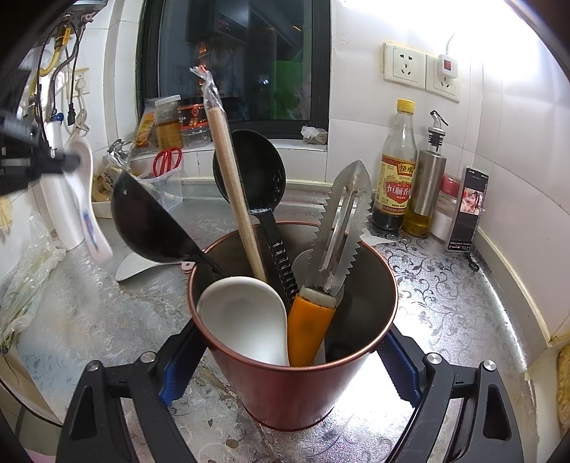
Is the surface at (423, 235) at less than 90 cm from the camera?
yes

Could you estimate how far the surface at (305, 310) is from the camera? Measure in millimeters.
114 mm

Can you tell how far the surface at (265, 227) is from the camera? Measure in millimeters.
122 mm

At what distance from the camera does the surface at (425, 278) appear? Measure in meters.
0.29 m

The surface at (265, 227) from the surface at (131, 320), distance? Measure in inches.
9 in

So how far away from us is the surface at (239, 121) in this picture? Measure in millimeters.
512 mm

